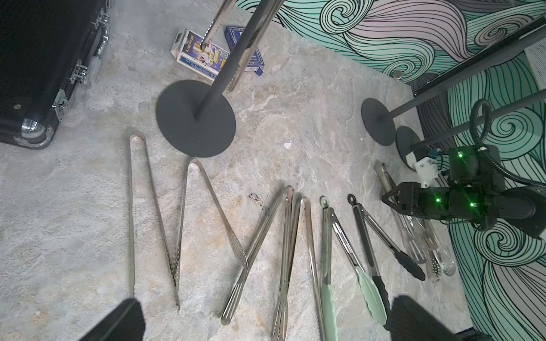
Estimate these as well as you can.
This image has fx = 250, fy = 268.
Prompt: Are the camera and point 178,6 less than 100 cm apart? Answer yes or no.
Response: yes

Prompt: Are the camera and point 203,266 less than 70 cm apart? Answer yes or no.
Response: yes

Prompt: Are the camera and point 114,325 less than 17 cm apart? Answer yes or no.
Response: yes

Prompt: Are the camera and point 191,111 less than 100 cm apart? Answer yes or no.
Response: yes

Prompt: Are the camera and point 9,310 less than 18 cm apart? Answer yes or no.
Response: no

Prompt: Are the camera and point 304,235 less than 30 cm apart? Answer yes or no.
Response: no

